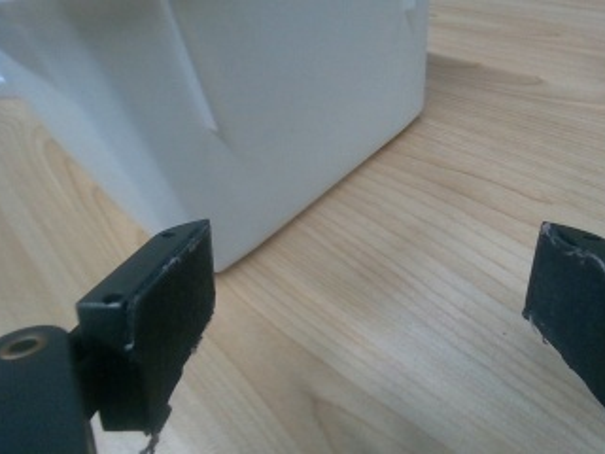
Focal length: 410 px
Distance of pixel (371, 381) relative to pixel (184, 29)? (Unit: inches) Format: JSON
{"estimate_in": 4.8}
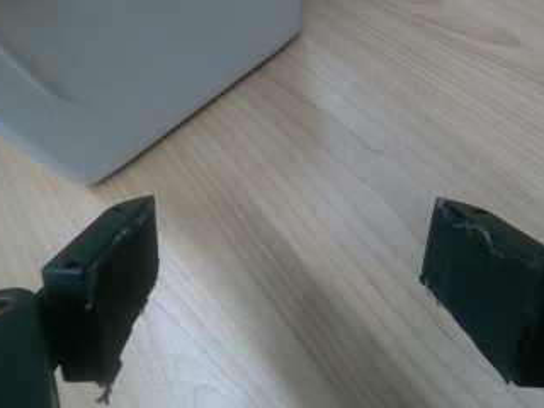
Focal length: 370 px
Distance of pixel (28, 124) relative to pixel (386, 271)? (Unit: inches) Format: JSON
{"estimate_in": 6.2}
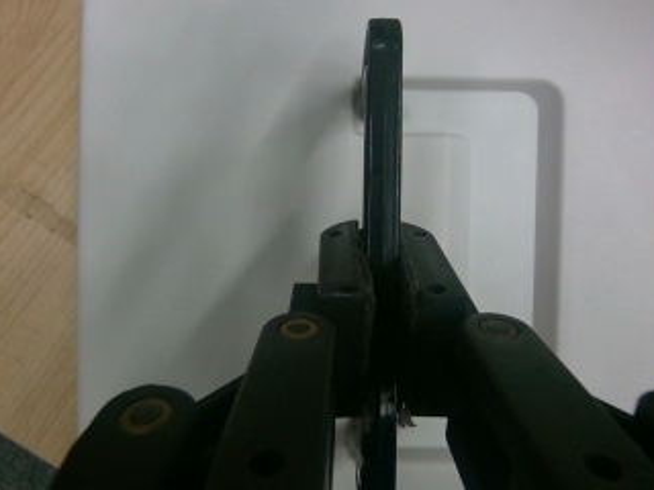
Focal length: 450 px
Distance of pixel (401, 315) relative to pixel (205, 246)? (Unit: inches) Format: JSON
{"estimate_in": 4.0}
